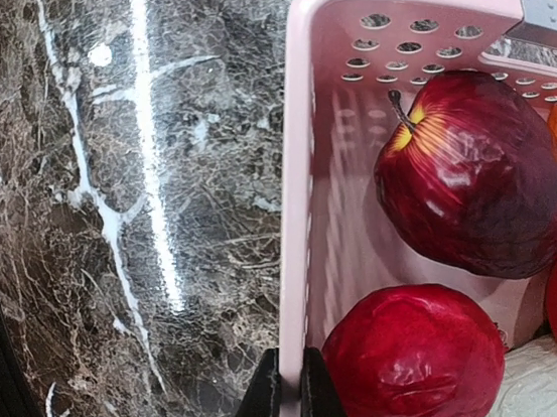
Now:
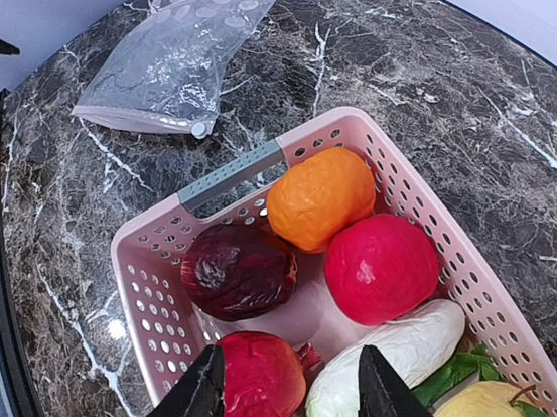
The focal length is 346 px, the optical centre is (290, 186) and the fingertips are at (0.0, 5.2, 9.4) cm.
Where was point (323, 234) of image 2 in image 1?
out of view
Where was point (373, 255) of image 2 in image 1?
out of view
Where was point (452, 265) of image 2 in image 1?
out of view
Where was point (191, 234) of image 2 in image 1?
[441, 61]
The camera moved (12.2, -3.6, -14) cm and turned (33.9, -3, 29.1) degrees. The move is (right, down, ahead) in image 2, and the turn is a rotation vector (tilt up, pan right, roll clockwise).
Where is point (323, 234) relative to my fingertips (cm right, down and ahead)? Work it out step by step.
Same point in image 1: out of view, so can't triangulate
Depth by eye ≈ 23.0 cm
Right of the camera = (x - centre x) · depth / focal length = (323 - 290) · 23.0 / 346 = 2.2 cm
Down from the camera = (y - centre y) · depth / focal length = (234 - 186) · 23.0 / 346 = 3.2 cm
From the fingertips = (right, down, depth) - fingertips = (2.2, 3.2, 23.0) - (0.0, 5.2, 9.4) = (2.2, -2.0, 13.6) cm
If I closed now, would that point be between the fingertips? no
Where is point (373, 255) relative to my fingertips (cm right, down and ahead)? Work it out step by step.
Same point in image 1: out of view, so can't triangulate
Depth by eye ≈ 19.7 cm
Right of the camera ≈ 4.9 cm
Down from the camera ≈ 4.0 cm
From the fingertips = (right, down, depth) - fingertips = (4.9, 4.0, 19.7) - (0.0, 5.2, 9.4) = (4.9, -1.2, 10.3) cm
If I closed now, would that point be between the fingertips? no
